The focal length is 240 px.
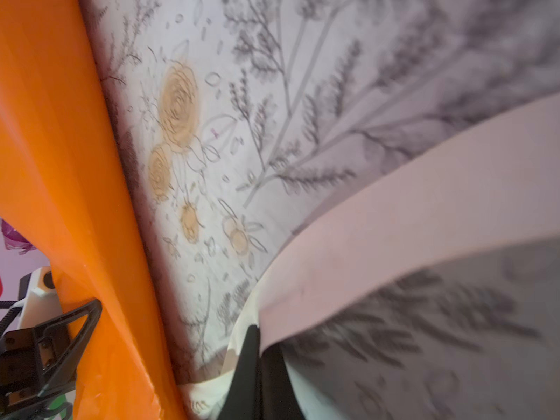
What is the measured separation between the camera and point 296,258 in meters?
0.083

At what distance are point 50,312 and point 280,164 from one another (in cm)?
35.5

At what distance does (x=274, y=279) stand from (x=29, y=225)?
0.255 metres

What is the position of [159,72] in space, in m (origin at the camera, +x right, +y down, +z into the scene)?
(-0.065, -0.069, 0.120)

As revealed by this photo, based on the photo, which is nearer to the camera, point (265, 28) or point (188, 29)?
point (265, 28)

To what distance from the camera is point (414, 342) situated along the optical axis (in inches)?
2.56

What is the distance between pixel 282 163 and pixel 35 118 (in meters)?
0.151

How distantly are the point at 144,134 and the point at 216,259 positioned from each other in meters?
0.090

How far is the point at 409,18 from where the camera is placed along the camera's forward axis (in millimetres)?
55

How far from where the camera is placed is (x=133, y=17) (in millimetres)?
129

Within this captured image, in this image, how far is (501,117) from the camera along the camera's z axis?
0.049 m

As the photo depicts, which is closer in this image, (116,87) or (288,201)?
(288,201)

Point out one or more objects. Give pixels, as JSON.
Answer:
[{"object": "ribbon", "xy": [439, 203]}]

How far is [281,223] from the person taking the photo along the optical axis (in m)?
0.086

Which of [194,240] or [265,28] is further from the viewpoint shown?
[194,240]

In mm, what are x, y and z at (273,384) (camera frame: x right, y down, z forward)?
(-2, 45, 66)

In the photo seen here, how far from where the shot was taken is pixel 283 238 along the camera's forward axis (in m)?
0.086

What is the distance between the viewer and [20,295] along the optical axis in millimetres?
275
